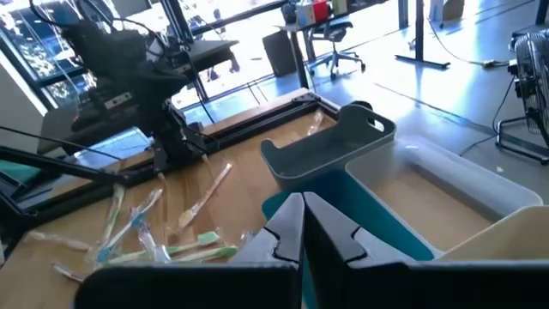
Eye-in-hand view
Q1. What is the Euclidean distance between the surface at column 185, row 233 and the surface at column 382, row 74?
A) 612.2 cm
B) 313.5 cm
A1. B)

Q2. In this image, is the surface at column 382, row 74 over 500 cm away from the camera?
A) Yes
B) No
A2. B)

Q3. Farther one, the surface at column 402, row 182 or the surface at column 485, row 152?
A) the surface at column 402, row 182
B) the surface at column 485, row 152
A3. B)

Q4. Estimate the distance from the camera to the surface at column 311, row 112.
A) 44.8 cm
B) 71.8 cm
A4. B)

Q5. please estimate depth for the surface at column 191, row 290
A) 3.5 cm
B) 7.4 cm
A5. A)

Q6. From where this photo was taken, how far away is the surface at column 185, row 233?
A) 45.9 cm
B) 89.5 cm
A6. A)

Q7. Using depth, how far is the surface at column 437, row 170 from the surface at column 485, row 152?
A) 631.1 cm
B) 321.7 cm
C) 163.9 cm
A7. C)

